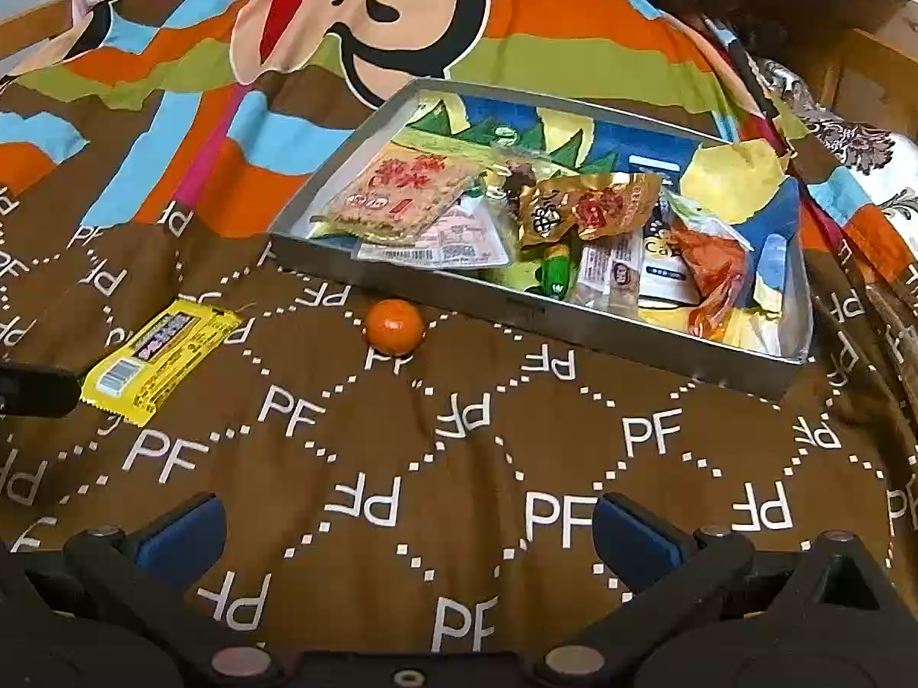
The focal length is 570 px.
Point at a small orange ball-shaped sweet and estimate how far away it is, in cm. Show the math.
Pixel: (394, 325)
Edge pixels: (364, 328), (425, 328)
Size in pixels = 425 - 364 = 61 px
Physical size ≈ 3.4 cm
Distance = focal length * physical size / size in pixels = 570 * 3.4 / 61 = 31.8 cm
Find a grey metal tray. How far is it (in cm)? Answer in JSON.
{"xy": [464, 285], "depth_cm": 32.8}
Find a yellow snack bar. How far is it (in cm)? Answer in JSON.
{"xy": [159, 360], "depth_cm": 29.9}
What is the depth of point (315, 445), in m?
0.27
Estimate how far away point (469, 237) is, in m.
0.36
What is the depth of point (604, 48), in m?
0.49
